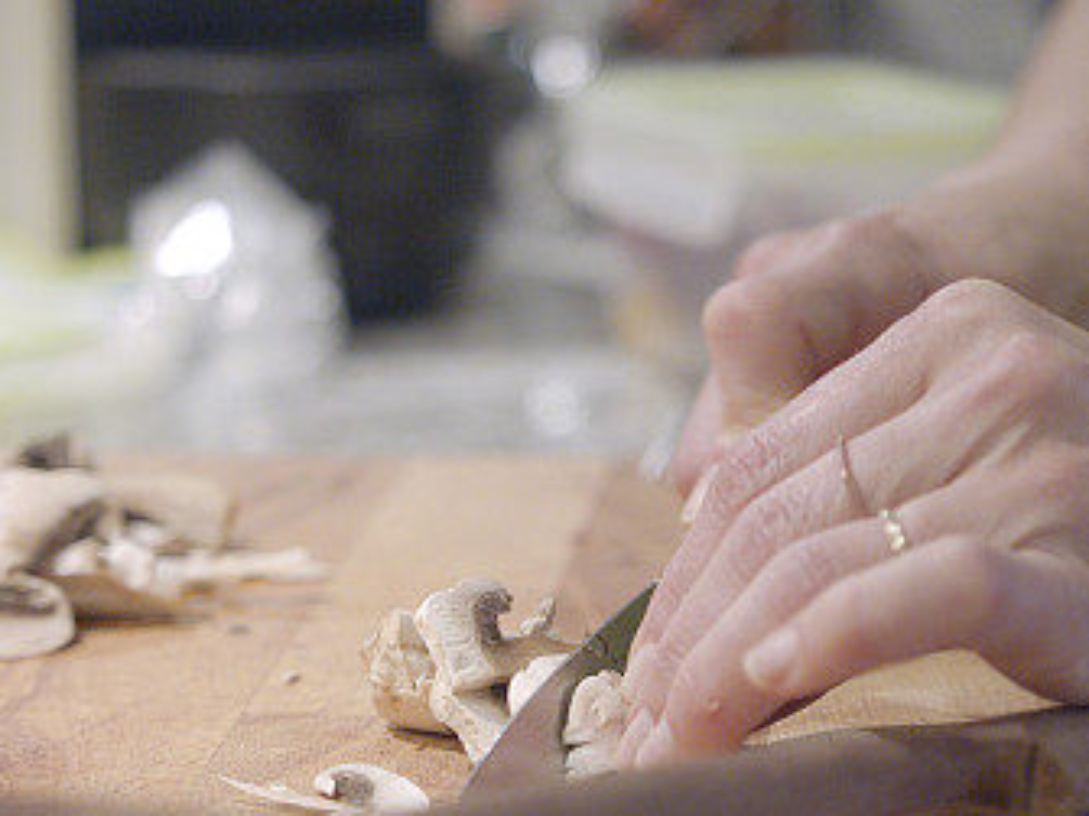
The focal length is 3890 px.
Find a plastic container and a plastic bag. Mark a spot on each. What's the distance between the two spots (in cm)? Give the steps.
Plastic container: pixel (752, 160), depth ~ 142.5 cm
Plastic bag: pixel (238, 294), depth ~ 147.4 cm
Gap in the image plane ~ 19.8 cm
Depth gap = 147.4 - 142.5 = 4.9 cm
Total distance = sqrt(gap in the image plane**2 + depth gap**2) = sqrt(19.8**2 + 4.9**2) = 20.4 cm
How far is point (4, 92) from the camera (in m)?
1.533
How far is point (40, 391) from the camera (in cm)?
137.5
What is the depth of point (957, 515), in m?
0.886
